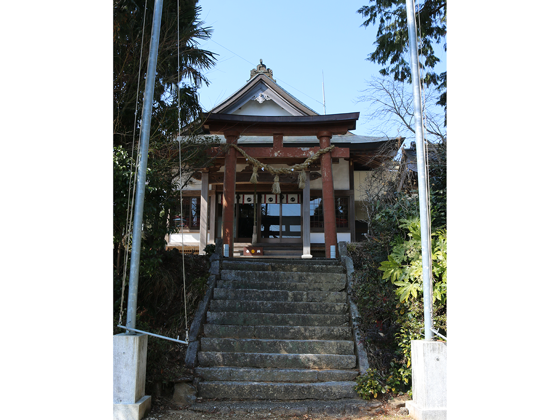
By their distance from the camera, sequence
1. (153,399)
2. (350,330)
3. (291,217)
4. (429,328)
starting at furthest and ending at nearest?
1. (291,217)
2. (350,330)
3. (153,399)
4. (429,328)

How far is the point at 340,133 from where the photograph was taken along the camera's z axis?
9.49m

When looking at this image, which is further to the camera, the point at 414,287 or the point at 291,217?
the point at 291,217

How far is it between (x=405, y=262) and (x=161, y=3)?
4.73 metres

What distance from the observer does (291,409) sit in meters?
4.57

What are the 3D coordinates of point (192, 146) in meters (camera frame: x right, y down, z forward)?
(-1.71, -1.23, 7.64)

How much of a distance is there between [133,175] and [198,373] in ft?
8.86

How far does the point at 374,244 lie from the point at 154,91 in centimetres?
452

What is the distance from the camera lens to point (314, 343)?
558 cm

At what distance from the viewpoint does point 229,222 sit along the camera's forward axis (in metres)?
8.97

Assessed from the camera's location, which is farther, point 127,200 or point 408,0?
point 127,200

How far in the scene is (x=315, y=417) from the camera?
14.7ft

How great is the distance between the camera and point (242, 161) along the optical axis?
1196 cm

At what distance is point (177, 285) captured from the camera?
6.30m

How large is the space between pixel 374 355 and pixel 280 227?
877 centimetres

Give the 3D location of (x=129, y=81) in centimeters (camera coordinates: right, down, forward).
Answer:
(-234, -200, 611)

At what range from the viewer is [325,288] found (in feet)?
22.5

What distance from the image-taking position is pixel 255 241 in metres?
13.6

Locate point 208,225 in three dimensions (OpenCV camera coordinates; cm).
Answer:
(-233, 50, 1283)

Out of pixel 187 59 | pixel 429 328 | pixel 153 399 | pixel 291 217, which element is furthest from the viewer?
pixel 291 217

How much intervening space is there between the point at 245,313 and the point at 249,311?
0.19 m

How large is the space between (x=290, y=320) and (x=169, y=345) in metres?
1.84

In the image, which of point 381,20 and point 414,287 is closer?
point 414,287
